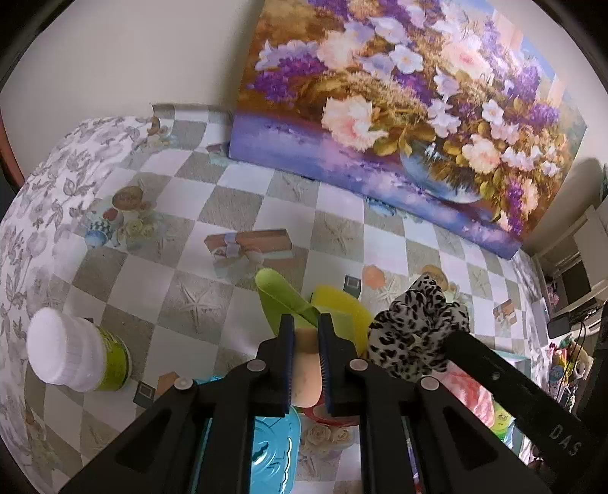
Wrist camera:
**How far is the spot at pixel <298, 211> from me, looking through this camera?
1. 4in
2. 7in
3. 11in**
3

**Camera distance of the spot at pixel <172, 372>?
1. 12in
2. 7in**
2

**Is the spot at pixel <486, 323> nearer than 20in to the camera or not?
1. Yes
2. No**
1

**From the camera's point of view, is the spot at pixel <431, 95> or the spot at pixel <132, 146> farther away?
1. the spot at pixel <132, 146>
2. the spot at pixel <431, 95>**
1

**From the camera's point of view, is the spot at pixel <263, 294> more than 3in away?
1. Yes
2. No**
1

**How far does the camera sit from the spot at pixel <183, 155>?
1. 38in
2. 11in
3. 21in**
2

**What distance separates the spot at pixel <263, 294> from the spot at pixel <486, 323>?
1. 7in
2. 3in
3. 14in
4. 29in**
3

